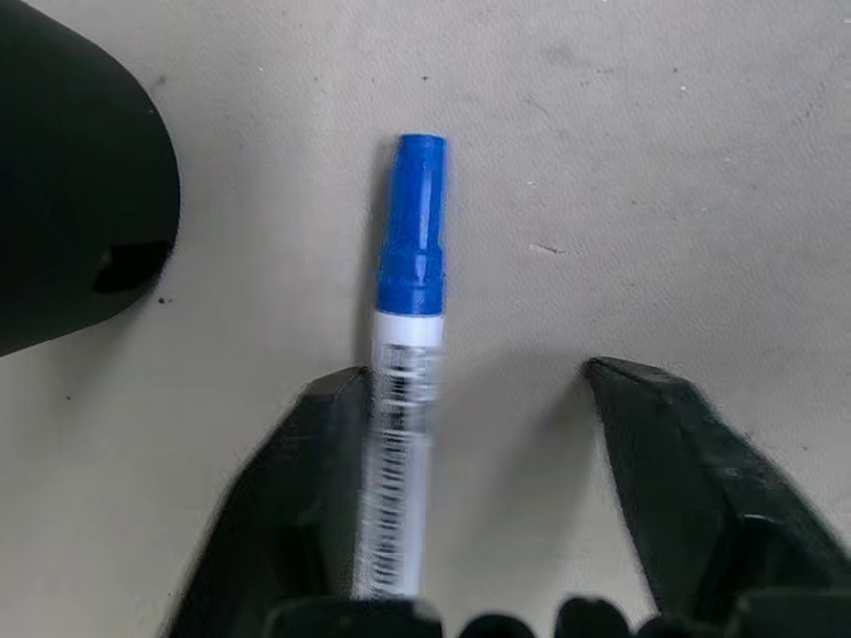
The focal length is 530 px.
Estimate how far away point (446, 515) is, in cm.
11.9
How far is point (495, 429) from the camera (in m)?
0.113
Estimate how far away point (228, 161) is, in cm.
10.7
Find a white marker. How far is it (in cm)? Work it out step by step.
Pixel: (408, 313)
Opposite edges: (372, 364), (439, 369)
Size in the image = √((439 - 372)² + (369 - 364)²) = 67 px
Actual size ≈ 1.3 cm
Distance = focal length · actual size / size in the image = 530 · 1.3 / 67 = 10.3 cm
